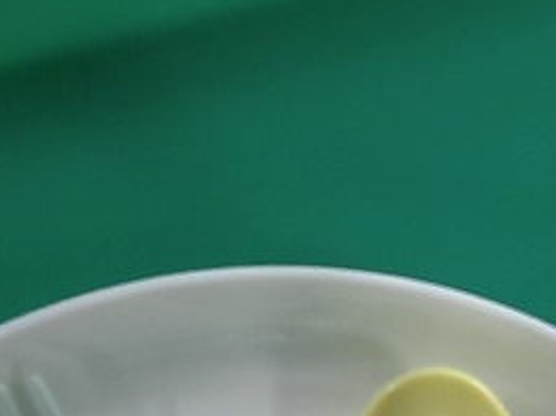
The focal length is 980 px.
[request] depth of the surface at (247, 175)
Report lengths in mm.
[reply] 162 mm
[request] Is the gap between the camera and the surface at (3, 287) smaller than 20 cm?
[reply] yep
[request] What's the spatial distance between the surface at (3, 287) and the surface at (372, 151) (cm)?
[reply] 6.3 cm
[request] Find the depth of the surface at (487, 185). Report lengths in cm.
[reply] 16.1 cm
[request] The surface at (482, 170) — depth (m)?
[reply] 0.162 m
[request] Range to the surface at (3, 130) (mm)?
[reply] 162 mm
